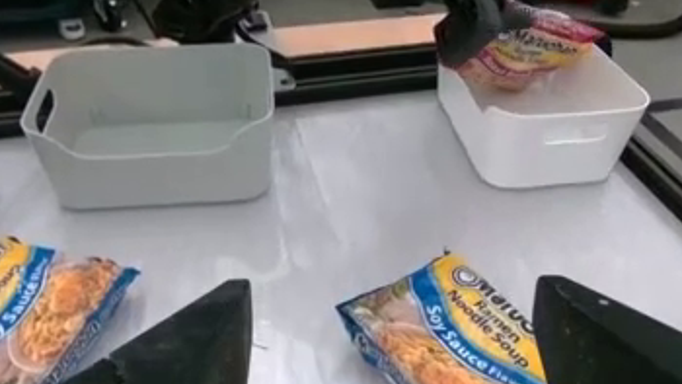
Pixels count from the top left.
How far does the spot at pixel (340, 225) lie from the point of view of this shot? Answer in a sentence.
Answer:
The spot at pixel (340, 225) appears at a camera distance of 20.1 in.
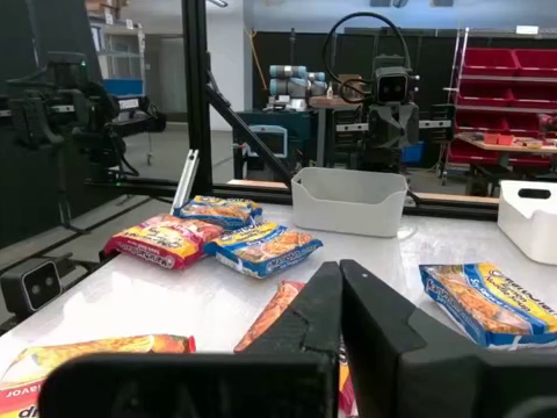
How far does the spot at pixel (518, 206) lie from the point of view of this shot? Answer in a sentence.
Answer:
The spot at pixel (518, 206) appears at a camera distance of 22.7 in.
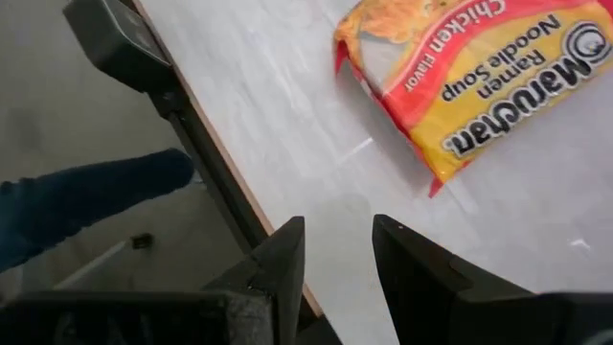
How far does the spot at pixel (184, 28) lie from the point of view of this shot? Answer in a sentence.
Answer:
The spot at pixel (184, 28) appears at a camera distance of 8.6 in.
